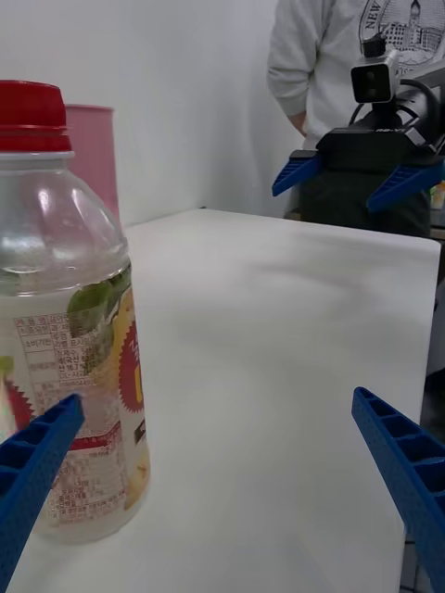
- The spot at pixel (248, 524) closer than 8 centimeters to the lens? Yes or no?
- No.
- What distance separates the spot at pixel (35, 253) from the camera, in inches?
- 5.1 inches.
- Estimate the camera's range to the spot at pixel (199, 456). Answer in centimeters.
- 23.9 centimeters.
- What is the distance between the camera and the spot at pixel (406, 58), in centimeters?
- 85.8 centimeters.
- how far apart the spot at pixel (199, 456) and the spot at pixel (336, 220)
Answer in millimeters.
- 850 millimeters.
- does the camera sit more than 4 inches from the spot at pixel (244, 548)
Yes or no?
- Yes.
